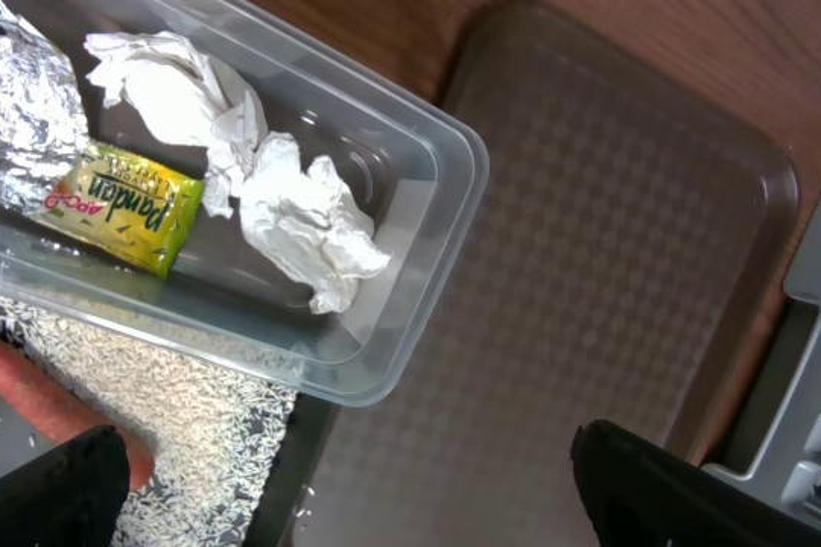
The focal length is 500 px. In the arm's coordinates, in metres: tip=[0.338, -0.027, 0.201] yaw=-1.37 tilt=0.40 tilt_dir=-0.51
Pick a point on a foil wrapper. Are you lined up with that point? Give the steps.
Foil wrapper: at (11, 139)
Where the gripper would land: (254, 278)
Gap right in the picture ≈ -0.117 m
Gap up in the picture ≈ 0.075 m
Picture right, in the arm's axes = (cos(yaw), sin(yaw)) = (cos(-1.37), sin(-1.37)) = (0.199, -0.980)
Picture up, in the arm's axes = (-sin(yaw), cos(yaw)) = (0.980, 0.199)
Move = gap right × picture right + gap up × picture up = -0.117 × (0.199, -0.980) + 0.075 × (0.980, 0.199) = (0.050, 0.130) m
Goal = tip + move = (0.338, -0.027) + (0.050, 0.130) = (0.388, 0.103) m
Distance to move = √(0.050² + 0.130²) = 0.139 m
Lined up (within 0.02 m)? 0.139 ≥ 0.02, so no
